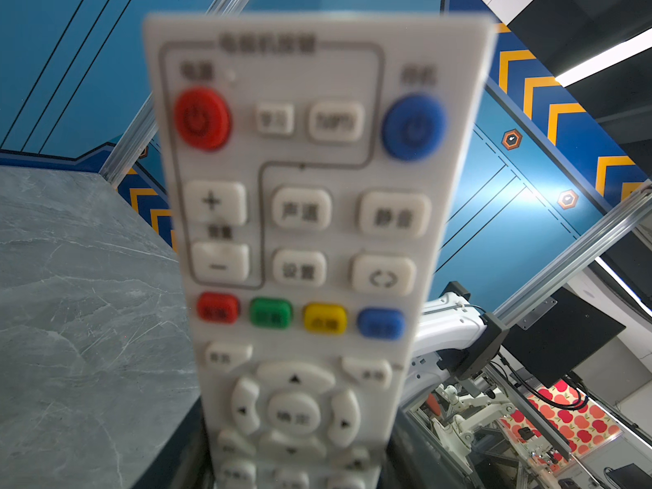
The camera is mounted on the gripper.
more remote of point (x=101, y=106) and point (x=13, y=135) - Point (x=101, y=106).
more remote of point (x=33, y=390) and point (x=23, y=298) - Point (x=23, y=298).
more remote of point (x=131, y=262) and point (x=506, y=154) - Point (x=506, y=154).
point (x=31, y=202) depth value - 453 mm.
